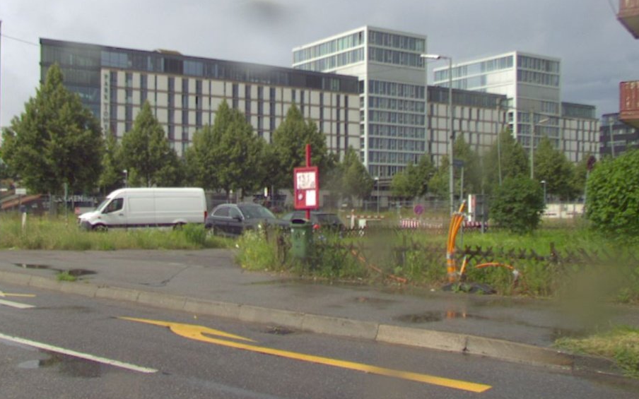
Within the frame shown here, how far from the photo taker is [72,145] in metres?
62.7

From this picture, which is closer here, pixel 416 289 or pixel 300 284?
pixel 416 289

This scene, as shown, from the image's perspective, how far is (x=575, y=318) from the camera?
35.0ft

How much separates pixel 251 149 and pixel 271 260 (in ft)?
206

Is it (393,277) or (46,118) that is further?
(46,118)

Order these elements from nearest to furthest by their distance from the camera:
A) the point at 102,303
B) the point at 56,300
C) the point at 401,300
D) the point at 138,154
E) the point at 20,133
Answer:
1. the point at 102,303
2. the point at 56,300
3. the point at 401,300
4. the point at 20,133
5. the point at 138,154

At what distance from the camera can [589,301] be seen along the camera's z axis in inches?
409

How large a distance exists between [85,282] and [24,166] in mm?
55101

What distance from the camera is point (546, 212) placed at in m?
25.0

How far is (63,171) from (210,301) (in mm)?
57740

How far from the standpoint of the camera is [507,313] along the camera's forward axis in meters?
11.2

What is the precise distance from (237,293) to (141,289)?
59.9 inches

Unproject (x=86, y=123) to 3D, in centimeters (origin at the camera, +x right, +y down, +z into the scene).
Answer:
(-2307, -740, 6723)

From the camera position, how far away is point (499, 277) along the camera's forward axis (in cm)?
1144

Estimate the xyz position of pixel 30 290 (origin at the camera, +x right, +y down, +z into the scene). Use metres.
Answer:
(-5.10, 1.57, 11.80)

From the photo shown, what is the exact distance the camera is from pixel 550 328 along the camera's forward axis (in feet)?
35.9

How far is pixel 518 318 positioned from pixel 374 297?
2358 mm

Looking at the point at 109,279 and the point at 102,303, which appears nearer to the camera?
the point at 102,303

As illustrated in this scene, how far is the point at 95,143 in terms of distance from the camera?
6799 centimetres

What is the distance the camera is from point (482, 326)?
38.5 ft

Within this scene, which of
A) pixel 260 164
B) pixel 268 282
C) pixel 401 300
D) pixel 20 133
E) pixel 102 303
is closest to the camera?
pixel 102 303

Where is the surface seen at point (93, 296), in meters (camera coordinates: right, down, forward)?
(-3.58, 1.50, 10.78)

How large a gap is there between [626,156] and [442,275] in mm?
7918
